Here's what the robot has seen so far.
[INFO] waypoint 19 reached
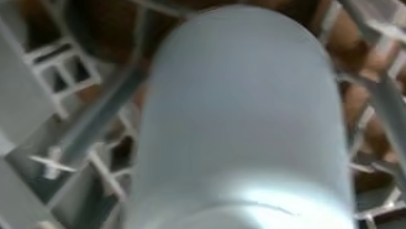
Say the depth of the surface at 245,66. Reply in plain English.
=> The range from the camera to the surface at 245,66 is 4.3 inches.
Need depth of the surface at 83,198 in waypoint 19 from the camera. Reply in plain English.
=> Along the camera's viewing axis, the surface at 83,198 in waypoint 19 is 8.5 inches out.
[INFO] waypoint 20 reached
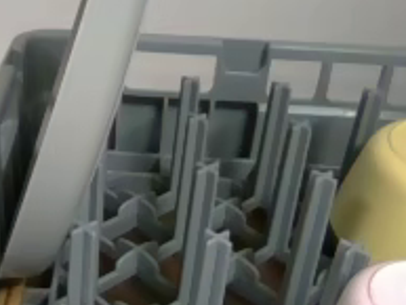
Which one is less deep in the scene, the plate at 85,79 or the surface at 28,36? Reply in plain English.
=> The nearer to the camera, of the plate at 85,79 and the surface at 28,36, is the plate at 85,79.
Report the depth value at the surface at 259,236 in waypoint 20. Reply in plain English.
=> Along the camera's viewing axis, the surface at 259,236 in waypoint 20 is 16.8 inches out.
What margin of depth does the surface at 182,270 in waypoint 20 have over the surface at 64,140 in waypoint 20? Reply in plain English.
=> Compared with the surface at 64,140 in waypoint 20, the surface at 182,270 in waypoint 20 is farther from the lens by 5.4 inches.
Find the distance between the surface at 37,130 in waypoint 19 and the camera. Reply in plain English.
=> In camera coordinates, the surface at 37,130 in waypoint 19 has a depth of 7.8 inches.
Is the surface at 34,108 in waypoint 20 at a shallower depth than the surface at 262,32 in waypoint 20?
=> Yes.
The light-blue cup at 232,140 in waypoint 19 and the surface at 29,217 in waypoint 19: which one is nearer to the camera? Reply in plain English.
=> The nearer to the camera, of the light-blue cup at 232,140 in waypoint 19 and the surface at 29,217 in waypoint 19, is the light-blue cup at 232,140 in waypoint 19.
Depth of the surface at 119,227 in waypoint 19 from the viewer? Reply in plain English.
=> The surface at 119,227 in waypoint 19 has a depth from the camera of 9.2 inches.
